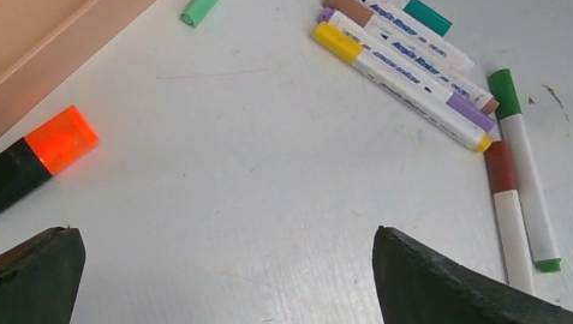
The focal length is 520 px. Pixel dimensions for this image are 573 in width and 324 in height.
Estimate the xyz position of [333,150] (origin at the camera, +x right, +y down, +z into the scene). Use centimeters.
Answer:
(2.6, -0.6, 30.9)

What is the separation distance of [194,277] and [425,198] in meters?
0.14

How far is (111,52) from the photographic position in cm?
30.5

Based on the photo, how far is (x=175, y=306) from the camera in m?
0.27

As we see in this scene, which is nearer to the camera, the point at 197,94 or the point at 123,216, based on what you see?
the point at 123,216

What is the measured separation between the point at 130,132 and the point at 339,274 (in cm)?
14.1

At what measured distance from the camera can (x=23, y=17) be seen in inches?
10.81

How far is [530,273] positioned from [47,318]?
10.47 inches

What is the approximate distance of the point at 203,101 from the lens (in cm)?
30.5

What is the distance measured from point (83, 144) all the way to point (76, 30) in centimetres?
6.1

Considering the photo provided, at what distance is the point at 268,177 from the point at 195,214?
0.153ft

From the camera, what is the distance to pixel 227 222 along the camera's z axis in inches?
11.25

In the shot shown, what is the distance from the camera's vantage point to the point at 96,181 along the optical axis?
0.921 feet

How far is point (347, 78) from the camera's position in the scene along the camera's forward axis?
324 mm

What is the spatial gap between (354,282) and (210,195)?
0.09m

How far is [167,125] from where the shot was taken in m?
0.30

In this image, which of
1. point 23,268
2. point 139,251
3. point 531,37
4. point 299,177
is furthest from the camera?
point 531,37

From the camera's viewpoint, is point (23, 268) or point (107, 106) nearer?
point (23, 268)

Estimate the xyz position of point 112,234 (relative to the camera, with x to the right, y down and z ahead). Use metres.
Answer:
(-0.095, 0.039, 0.274)

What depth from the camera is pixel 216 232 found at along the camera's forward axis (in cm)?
28.3

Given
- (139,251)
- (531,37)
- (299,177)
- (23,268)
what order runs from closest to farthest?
(23,268) → (139,251) → (299,177) → (531,37)

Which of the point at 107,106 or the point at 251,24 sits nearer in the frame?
the point at 107,106

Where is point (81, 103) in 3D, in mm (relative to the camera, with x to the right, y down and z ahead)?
(-119, -34, 293)
